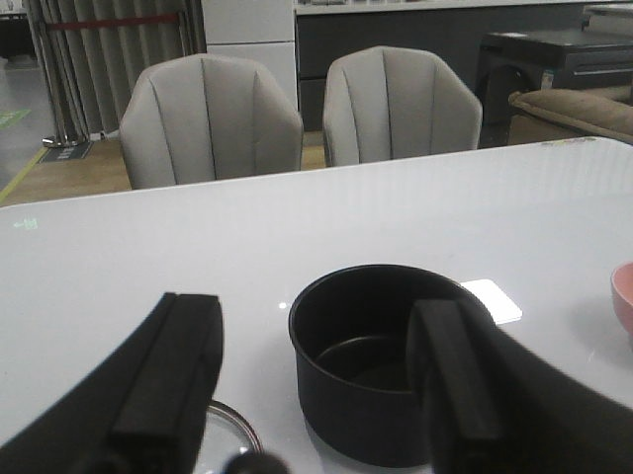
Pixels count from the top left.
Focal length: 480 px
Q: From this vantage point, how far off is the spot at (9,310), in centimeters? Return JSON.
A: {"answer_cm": 60.8}
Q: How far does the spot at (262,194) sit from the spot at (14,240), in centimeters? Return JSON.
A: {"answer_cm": 40.8}
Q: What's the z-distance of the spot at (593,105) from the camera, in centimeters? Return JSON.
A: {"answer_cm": 168.6}
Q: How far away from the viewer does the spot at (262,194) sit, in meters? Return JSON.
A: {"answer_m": 0.906}
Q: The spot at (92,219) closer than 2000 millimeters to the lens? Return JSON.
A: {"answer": true}
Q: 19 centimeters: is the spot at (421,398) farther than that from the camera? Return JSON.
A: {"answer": false}
